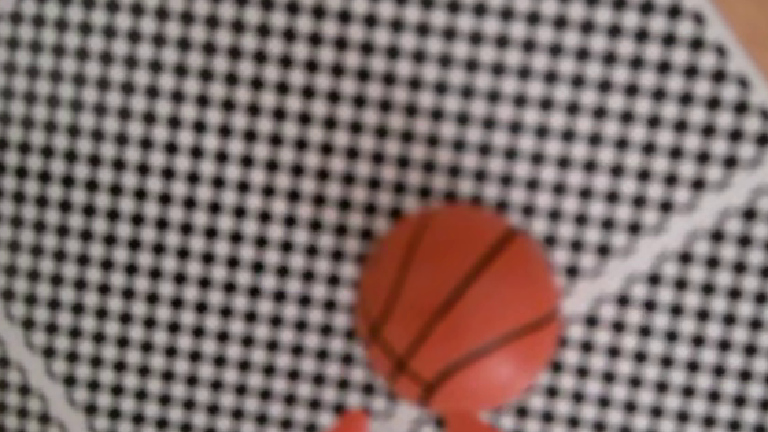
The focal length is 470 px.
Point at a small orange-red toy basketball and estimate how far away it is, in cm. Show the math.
Location: (457, 321)
Edge pixels: (358, 312), (556, 303)
Size in the image = √((556 − 358)² + (312 − 303)²) = 198 px
Real size ≈ 5.7 cm
Distance from the camera = focal length × real size / size in the image = 470 × 5.7 / 198 = 13.5 cm
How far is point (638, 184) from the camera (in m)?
0.182
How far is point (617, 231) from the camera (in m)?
0.183
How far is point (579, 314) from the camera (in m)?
0.184
